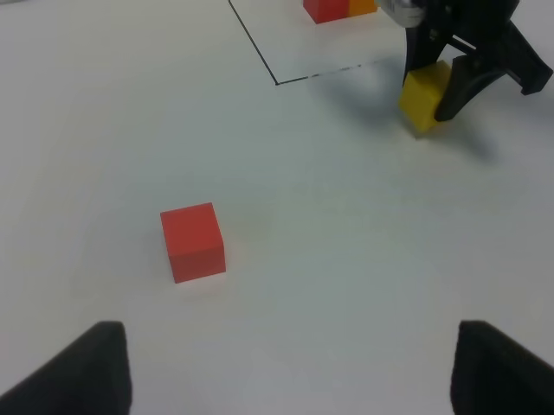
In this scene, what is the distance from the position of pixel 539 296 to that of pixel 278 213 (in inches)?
8.44

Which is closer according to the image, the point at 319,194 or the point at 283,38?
the point at 319,194

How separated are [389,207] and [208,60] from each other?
25.9 centimetres

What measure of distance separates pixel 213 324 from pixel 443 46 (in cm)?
30.1

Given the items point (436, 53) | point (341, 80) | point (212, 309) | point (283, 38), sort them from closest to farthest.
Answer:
point (212, 309), point (436, 53), point (341, 80), point (283, 38)

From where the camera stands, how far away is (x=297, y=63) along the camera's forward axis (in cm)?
56.6

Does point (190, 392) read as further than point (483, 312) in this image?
No

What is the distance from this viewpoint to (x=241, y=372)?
36.4cm

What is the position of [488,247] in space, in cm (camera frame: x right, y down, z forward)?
(16.9, 3.0, 43.2)

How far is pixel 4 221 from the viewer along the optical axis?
43.3cm

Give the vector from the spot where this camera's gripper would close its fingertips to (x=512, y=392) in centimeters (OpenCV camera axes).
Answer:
(3.8, 0.3, -2.8)

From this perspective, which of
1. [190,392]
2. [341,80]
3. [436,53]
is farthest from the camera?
[341,80]

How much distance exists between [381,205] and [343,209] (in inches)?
1.33

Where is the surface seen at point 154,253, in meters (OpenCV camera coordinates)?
(-0.101, 0.034, 0.419)

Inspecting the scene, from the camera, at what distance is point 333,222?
0.443m

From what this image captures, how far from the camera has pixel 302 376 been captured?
36.3 cm

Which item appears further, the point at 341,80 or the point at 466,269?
the point at 341,80

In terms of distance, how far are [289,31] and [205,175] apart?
0.228 m

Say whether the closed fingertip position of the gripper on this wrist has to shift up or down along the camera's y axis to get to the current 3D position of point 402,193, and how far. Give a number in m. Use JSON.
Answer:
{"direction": "up", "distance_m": 0.046}

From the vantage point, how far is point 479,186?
1.544ft

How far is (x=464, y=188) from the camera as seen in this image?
0.469 m

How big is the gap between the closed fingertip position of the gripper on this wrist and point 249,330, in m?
0.266

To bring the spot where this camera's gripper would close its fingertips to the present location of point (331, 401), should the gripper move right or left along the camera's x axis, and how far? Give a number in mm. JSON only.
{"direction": "right", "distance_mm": 30}

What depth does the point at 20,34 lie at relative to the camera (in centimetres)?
58.1

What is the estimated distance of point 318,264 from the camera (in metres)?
0.418

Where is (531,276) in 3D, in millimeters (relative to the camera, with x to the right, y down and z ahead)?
(196, 51, 416)

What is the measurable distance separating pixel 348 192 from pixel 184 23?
0.964ft
